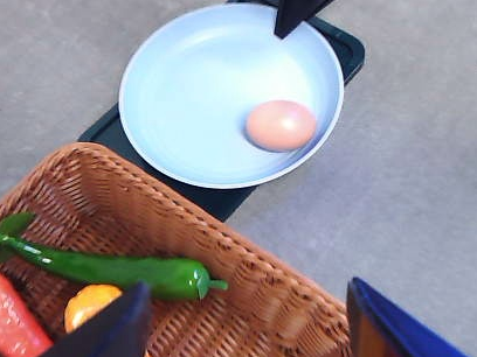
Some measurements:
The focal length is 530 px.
Set the gripper width for the egg: how wide is it?
1) 4.0 cm
2) 6.2 cm
-> 2
Set the gripper width for the plate: how wide is it?
1) 8.9 cm
2) 13.6 cm
3) 5.9 cm
4) 20.6 cm
-> 4
Which of these is closer to the viewer: the plate or the egg?
1) the plate
2) the egg
-> 2
From where this photo was taken, how far away is the green pepper?
1) 59.7 cm
2) 138.0 cm
3) 39.3 cm
4) 90.8 cm
-> 3
